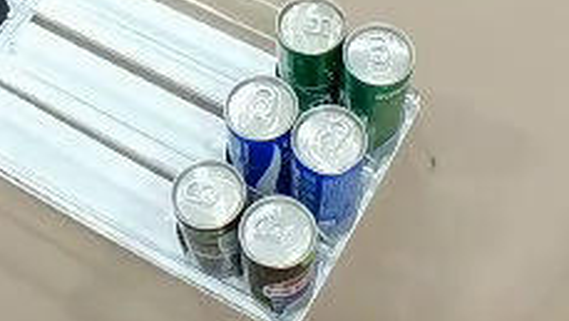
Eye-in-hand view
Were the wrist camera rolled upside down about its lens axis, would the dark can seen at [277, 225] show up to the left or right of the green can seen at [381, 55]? right
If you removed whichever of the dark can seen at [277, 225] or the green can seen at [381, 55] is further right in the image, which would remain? the dark can
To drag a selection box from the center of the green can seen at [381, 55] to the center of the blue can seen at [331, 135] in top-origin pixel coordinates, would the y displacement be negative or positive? positive
